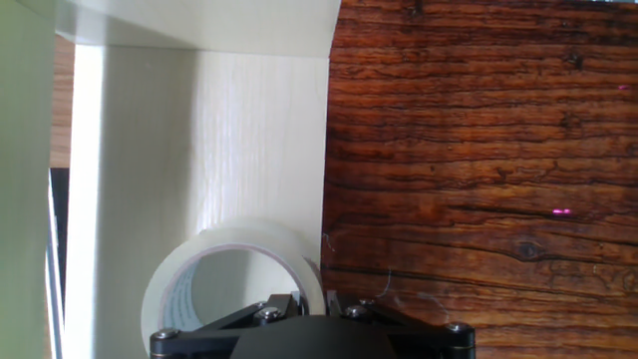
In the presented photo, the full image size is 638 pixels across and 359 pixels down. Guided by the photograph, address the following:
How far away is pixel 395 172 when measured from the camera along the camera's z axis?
1.861ft

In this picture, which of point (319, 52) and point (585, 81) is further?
point (585, 81)

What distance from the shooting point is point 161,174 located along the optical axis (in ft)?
0.983

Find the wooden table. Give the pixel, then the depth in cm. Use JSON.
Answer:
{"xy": [478, 179], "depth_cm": 57.1}

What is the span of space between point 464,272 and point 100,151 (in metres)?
0.447

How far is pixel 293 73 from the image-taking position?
301 millimetres

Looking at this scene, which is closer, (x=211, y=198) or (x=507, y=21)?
(x=211, y=198)

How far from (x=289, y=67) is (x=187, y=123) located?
7.7 cm

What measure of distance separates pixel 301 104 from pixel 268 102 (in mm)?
22

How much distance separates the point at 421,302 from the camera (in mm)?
569

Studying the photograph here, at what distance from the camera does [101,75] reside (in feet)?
0.971

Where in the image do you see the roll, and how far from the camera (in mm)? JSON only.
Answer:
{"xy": [228, 261], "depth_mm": 304}

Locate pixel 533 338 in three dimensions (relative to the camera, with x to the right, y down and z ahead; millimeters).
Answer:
(269, 207, 574)

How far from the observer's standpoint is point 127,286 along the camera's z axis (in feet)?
0.983

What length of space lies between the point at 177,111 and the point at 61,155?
33.7 cm

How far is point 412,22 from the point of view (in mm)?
567

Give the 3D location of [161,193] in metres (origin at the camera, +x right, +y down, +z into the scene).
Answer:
(-0.106, 0.012, 0.300)

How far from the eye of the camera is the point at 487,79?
1.870 feet
